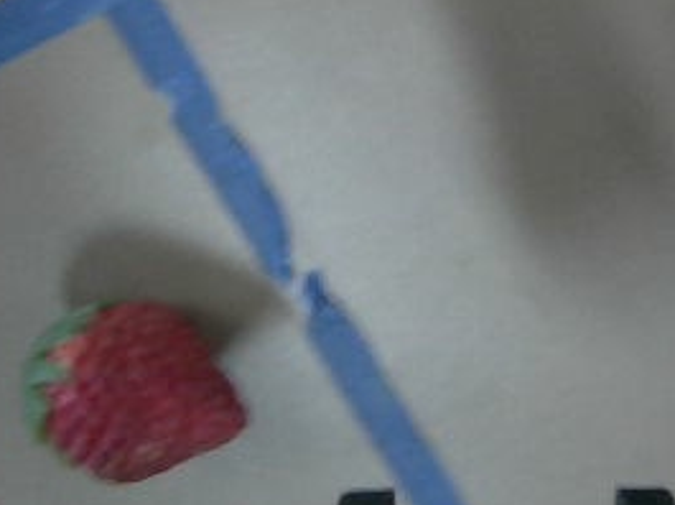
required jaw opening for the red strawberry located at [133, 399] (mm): 32
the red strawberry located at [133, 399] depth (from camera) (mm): 195
